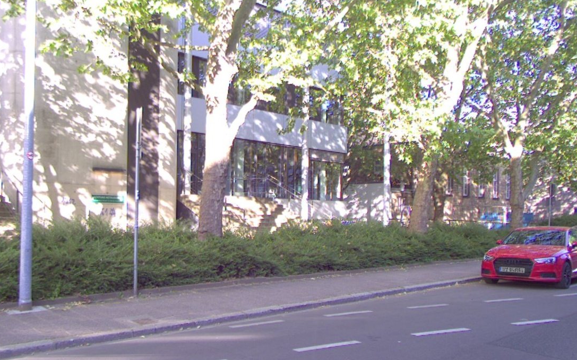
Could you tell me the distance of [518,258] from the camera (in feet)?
43.0

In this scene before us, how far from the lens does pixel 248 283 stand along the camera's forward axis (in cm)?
1076

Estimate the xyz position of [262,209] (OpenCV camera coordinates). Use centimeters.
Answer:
(-113, 118, 2215)

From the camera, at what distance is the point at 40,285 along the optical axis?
795 cm

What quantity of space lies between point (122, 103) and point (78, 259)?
404 inches

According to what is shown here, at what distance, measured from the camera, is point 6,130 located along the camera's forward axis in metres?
15.5

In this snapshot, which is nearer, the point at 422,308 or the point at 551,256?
the point at 422,308

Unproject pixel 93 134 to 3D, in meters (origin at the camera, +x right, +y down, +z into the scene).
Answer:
(-6.54, -1.49, 17.05)

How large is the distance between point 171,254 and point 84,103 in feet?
29.0

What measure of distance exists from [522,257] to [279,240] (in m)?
5.60

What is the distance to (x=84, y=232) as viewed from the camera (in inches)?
379

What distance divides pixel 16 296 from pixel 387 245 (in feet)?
35.3

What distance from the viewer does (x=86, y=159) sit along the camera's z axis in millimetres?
16815

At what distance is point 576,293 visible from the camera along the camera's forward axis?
11.7 metres

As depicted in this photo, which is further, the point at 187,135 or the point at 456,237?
the point at 187,135

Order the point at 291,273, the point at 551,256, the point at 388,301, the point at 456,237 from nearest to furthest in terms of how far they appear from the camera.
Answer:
the point at 388,301 → the point at 291,273 → the point at 551,256 → the point at 456,237

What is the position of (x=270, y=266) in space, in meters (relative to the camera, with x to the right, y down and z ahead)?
(-0.41, 1.87, 11.79)

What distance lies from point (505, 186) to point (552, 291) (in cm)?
5275

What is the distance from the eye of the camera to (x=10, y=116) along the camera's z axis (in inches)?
611

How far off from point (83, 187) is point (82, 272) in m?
8.80

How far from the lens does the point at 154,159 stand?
18.8 m

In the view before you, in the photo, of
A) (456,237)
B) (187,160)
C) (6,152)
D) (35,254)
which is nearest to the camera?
(35,254)
